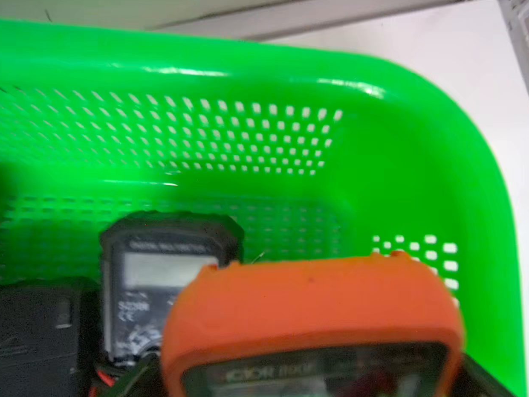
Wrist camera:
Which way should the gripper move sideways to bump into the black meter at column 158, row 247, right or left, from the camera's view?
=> left
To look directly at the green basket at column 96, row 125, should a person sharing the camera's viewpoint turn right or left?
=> left
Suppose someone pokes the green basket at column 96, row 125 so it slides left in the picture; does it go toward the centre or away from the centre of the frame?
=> away from the centre
